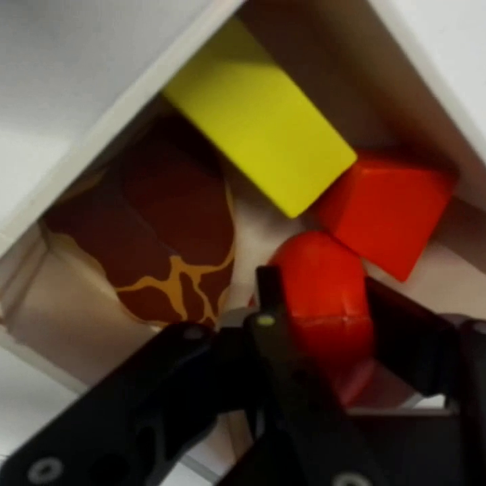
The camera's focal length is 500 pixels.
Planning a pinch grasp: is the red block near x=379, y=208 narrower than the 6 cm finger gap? yes
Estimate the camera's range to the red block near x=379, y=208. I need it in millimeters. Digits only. 159
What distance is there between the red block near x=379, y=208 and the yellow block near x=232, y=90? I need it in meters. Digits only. 0.061
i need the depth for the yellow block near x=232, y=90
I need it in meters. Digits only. 0.140
